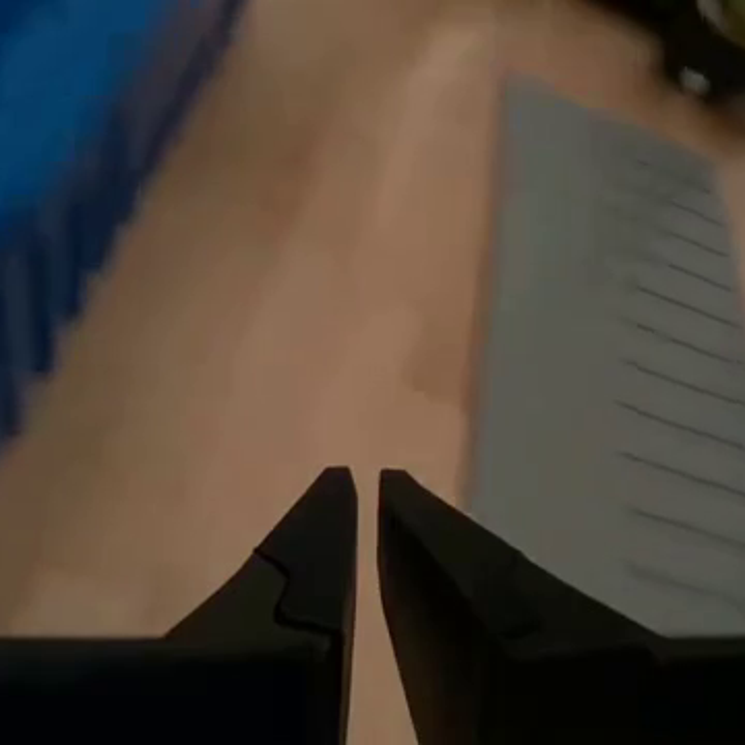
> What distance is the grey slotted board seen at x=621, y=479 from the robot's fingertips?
0.338 meters
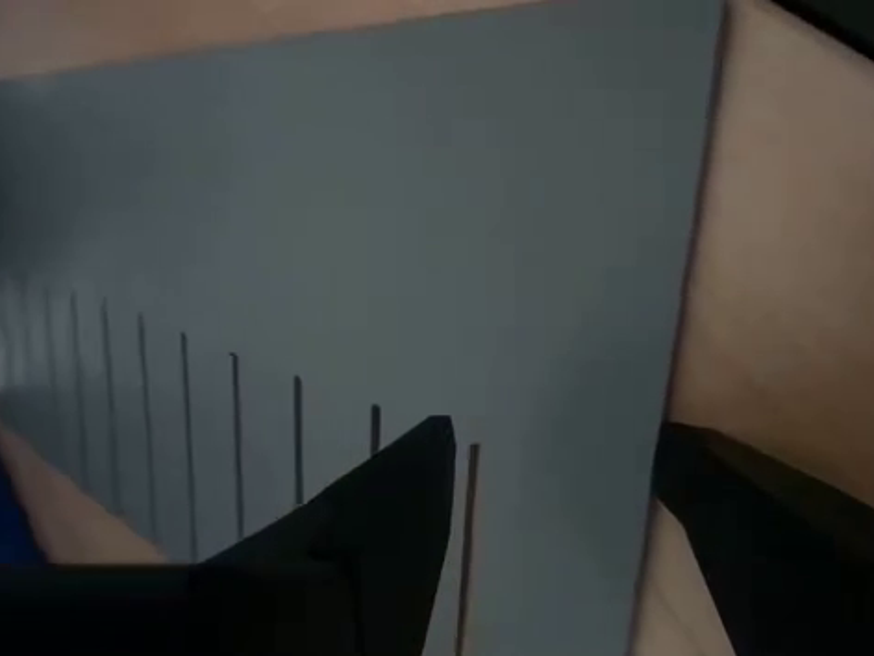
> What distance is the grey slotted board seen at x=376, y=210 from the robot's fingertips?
0.070 meters
